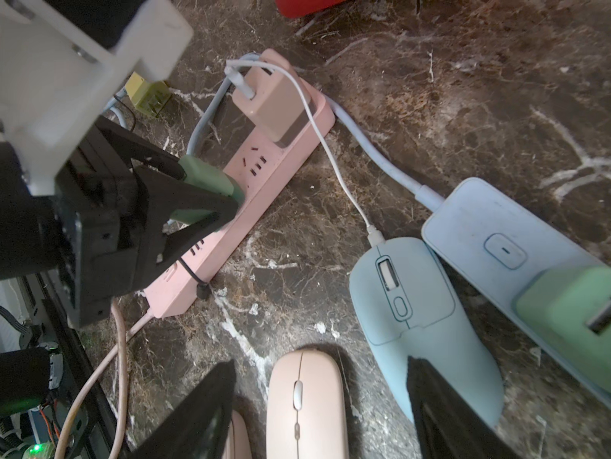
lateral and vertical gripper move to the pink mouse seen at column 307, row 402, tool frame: Left: 1.0 centimeters, down: 8.1 centimeters.
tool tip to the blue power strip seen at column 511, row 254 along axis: 4.9 centimeters.
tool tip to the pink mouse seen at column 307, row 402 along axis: 3.9 centimeters.
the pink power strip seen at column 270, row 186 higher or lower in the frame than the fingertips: Higher.
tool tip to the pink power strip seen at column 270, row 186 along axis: 14.0 centimeters.
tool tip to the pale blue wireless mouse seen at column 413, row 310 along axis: 4.4 centimeters.
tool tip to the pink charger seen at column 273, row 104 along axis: 11.6 centimeters.
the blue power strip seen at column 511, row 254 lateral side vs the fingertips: Right.
